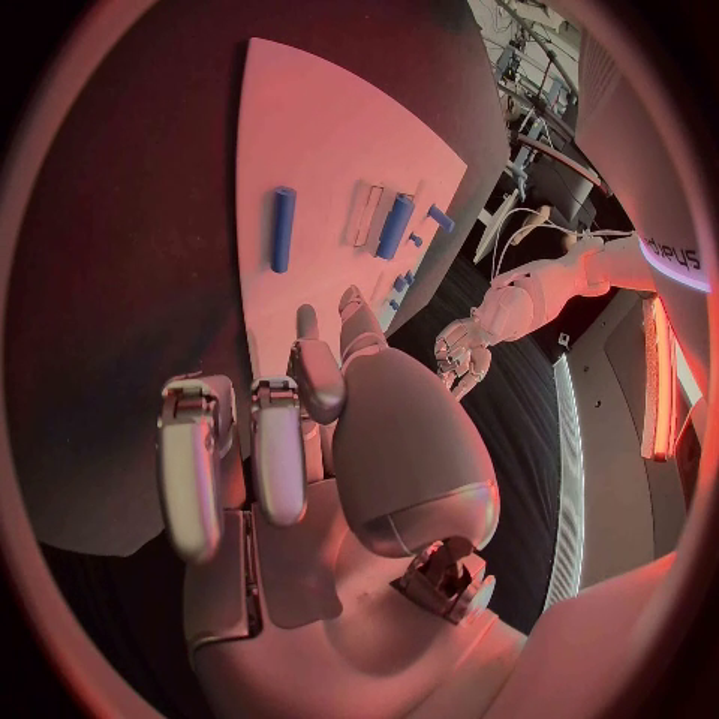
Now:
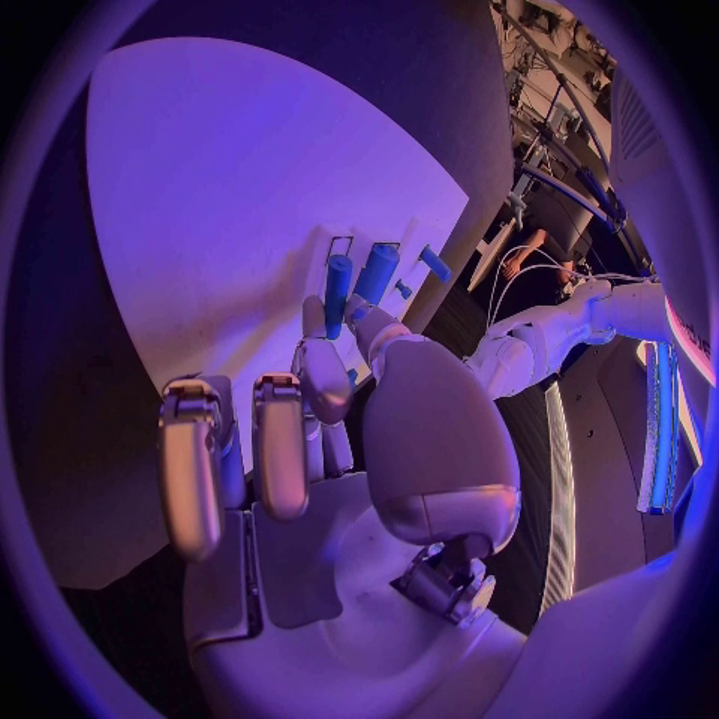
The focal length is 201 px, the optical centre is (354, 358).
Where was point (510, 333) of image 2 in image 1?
[511, 283]
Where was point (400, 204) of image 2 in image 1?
[412, 168]
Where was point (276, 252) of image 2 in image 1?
[335, 193]
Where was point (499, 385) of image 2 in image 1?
[501, 325]
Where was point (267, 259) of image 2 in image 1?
[329, 197]
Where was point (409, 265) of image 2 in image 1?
[420, 220]
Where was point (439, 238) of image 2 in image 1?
[445, 198]
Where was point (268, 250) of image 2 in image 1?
[331, 191]
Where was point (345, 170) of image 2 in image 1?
[378, 141]
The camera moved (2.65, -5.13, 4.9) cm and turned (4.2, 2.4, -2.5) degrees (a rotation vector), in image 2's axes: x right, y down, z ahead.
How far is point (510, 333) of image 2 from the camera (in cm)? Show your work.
Match in image 1: (511, 283)
Lens distortion: too large to triangulate
Estimated depth ≈ 31.5 cm
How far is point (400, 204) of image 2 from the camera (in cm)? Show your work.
Match in image 1: (412, 168)
Lens distortion: too large to triangulate
Estimated depth ≈ 15.2 cm
